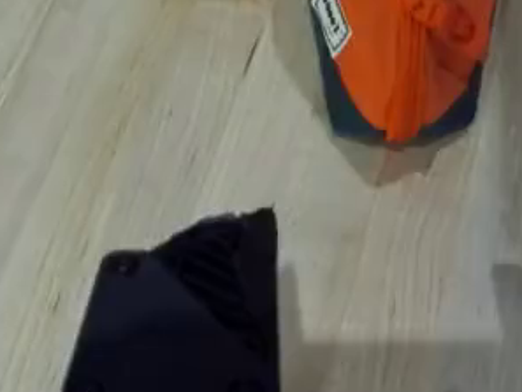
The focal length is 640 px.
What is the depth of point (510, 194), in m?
0.331
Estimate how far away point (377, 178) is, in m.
0.342
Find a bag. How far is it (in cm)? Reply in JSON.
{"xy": [403, 30], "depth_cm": 27.9}
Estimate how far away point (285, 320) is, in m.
0.322
